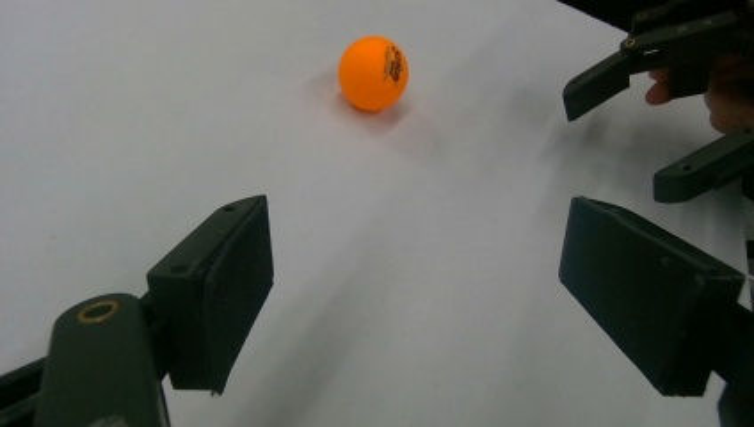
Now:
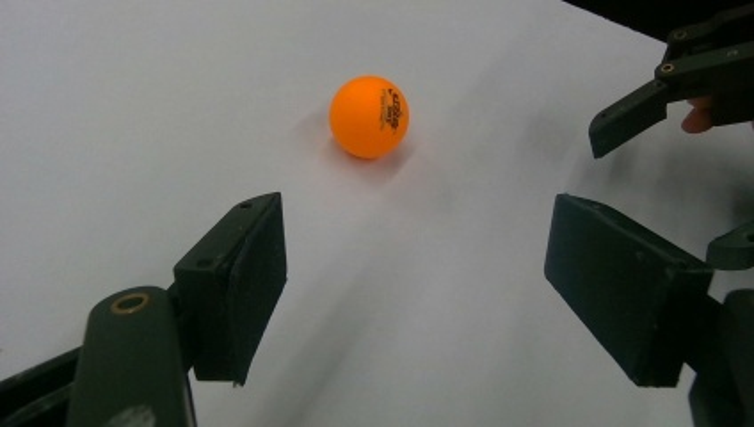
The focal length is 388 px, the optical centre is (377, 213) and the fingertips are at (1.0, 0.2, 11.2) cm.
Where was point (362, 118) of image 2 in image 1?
[368, 73]
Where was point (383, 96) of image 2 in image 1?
[386, 52]
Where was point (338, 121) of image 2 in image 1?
[346, 76]
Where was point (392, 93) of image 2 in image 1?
[394, 50]
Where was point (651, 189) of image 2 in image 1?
[620, 155]
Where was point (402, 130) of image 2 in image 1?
[403, 84]
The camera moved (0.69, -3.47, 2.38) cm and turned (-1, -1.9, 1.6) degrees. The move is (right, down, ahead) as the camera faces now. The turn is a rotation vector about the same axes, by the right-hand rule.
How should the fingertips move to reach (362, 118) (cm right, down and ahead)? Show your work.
Same point in image 1: (368, 73)
Lens distortion: small
Without the rotation = (368, 73) rotated by (1, 1.9, -1.6) degrees = (377, 65)
Parallax in y = 65 - 118 = -53 px
Pixels from centre = 65 - 213 = -148 px
Depth = (focal length * move down - pixels from centre * move ahead) / parallax = (388 * (-3.47) - (-148) * 2.38) / (-53) = (-1346.36 - (-352.24)) / (-53) = -994.12 / (-53) = 18.8 cm
Right of the camera = (x - centre x) * depth / focal length = (362 - 377) * 18.8 / 388 = -0.7 cm
Down from the camera = (y - centre y) * depth / focal length = (118 - 213) * 18.8 / 388 = -4.6 cm
From the fingertips = (right, down, depth) - fingertips = (-0.7, -4.6, 18.8) - (1.0, 0.2, 11.2) = (-1.7, -4.8, 7.6) cm
Between the fingers? no
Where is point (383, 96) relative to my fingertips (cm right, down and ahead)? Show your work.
Same point in image 1: (386, 52)
Lens distortion: small
Without the rotation = (386, 52) rotated by (1, 1.9, -1.6) degrees = (394, 43)
Parallax in y = 43 - 96 = -53 px
Pixels from centre = 43 - 213 = -170 px
Depth = (focal length * move down - pixels from centre * move ahead) / parallax = (388 * (-3.47) - (-170) * 2.38) / (-53) = (-1346.36 - (-404.6)) / (-53) = -941.76 / (-53) = 17.8 cm
Right of the camera = (x - centre x) * depth / focal length = (383 - 377) * 17.8 / 388 = 0.3 cm
Down from the camera = (y - centre y) * depth / focal length = (96 - 213) * 17.8 / 388 = -5.4 cm
From the fingertips = (right, down, depth) - fingertips = (0.3, -5.4, 17.8) - (1.0, 0.2, 11.2) = (-0.7, -5.6, 6.6) cm
Between the fingers? no
